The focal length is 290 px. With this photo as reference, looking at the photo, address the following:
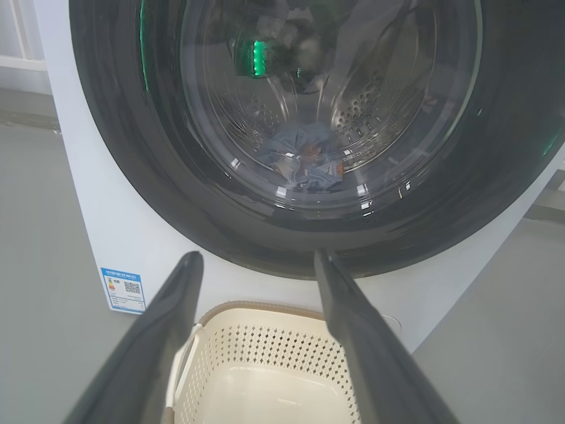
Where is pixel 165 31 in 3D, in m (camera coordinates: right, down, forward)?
(-0.110, -0.169, 0.255)

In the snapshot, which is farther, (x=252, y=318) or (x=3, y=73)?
(x=3, y=73)

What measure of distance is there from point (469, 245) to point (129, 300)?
20.87 inches

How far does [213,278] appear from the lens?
1.437 ft

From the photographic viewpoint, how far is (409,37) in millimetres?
270

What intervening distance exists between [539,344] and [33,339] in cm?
100.0

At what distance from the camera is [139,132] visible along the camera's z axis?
0.287 m

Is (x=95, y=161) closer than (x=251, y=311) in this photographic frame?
Yes

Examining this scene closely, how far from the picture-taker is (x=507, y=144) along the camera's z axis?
0.278 m

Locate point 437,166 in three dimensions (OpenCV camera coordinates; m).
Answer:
(0.167, -0.049, 0.314)

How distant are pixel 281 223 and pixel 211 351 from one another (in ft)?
0.801

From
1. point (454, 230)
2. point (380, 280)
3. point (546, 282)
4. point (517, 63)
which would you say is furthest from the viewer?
point (546, 282)

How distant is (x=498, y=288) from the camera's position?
2.479 feet

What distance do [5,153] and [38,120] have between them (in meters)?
0.165

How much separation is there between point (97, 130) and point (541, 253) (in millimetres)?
1222

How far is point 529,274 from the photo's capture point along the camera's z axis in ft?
2.716

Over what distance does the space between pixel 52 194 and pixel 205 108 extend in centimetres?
68.1

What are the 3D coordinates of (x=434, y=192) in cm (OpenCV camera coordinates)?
(16.5, -2.1, 31.9)

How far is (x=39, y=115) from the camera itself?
89.7 centimetres

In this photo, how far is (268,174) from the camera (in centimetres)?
36.6

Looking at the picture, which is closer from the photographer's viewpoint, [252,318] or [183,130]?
[183,130]

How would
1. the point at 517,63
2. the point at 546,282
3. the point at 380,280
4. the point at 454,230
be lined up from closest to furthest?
1. the point at 517,63
2. the point at 454,230
3. the point at 380,280
4. the point at 546,282

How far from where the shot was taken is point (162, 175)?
12.33 inches
